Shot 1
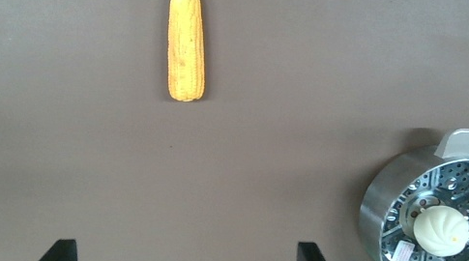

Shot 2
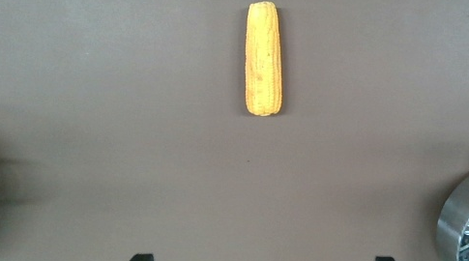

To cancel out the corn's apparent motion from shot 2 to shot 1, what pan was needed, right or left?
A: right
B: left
B
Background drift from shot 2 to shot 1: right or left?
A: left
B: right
A
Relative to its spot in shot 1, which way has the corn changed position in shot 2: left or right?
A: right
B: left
A
